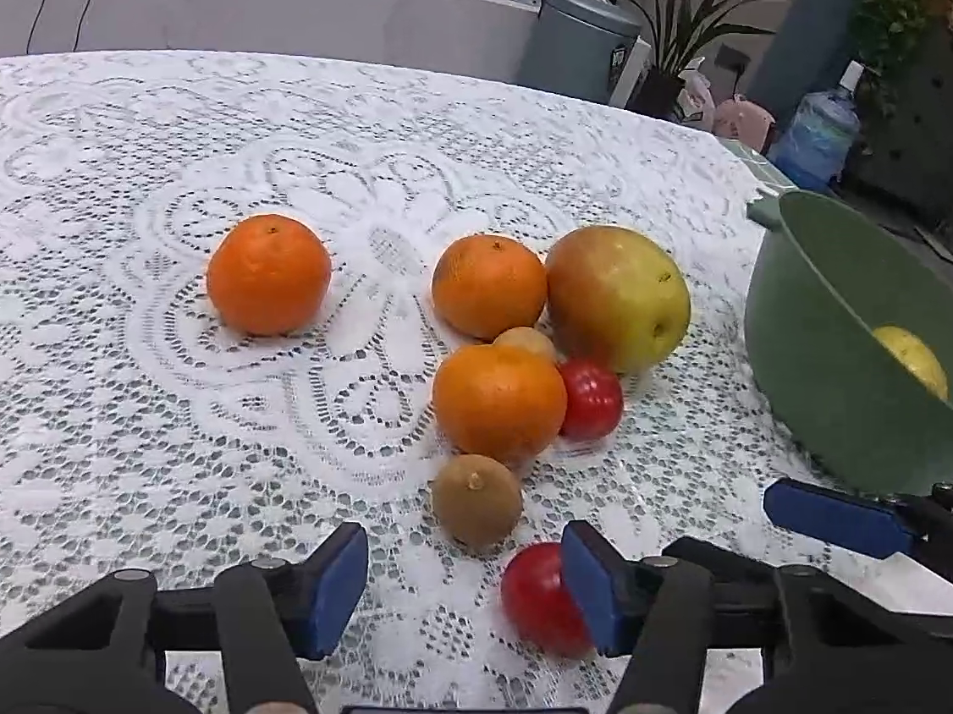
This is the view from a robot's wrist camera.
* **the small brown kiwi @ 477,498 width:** 28 mm
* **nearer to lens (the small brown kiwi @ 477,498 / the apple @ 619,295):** The small brown kiwi
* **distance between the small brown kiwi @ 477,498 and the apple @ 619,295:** 105 mm
